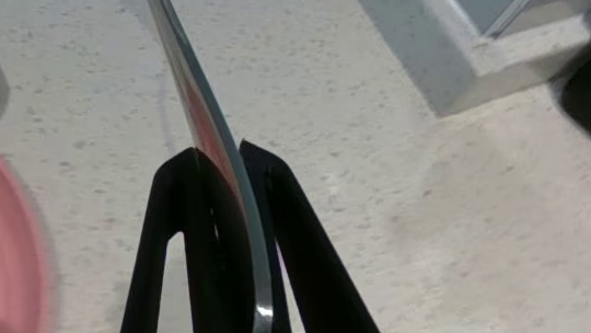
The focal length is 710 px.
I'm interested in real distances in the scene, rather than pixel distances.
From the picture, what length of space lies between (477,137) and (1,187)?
0.900 ft

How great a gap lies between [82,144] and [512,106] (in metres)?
0.265

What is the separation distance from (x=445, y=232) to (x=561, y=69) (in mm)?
149

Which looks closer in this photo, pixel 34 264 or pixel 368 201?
pixel 34 264

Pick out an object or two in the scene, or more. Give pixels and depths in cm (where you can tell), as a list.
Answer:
- white counter (371, 234): 37.4 cm
- slim metal spoon (174, 26)

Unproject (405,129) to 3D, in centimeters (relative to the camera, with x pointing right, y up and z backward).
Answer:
(5.9, 2.0, -42.2)

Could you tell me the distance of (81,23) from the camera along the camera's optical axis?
1.253ft

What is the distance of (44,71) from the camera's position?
1.169 ft

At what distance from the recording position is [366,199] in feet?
1.259

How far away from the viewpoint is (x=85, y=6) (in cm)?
39.0

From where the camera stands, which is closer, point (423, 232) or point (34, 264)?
point (34, 264)

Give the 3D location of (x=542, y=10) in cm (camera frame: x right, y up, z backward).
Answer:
(12.9, 8.3, -41.5)

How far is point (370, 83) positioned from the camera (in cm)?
43.1

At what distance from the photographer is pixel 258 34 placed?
42.2 centimetres

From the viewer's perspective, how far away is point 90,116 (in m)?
0.351

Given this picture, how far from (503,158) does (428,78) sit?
0.063m

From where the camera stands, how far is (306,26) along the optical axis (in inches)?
17.29
